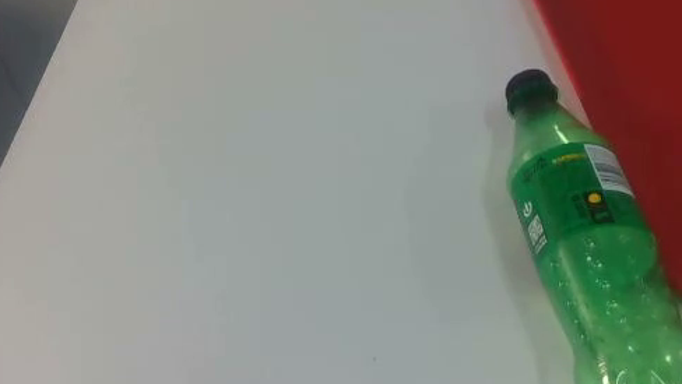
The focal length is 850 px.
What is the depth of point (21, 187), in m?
0.567
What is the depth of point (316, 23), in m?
0.650
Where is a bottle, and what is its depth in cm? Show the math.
Pixel: (646, 376)
Endpoints: (546, 285), (653, 235)
Size in pixels = sqrt((653 - 546)^2 + (285 - 235)^2) = 118 px
Real size ≈ 5.8 cm
Distance = focal length * real size / size in pixels = 850 * 5.8 / 118 = 41.8 cm
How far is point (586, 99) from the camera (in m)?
0.551
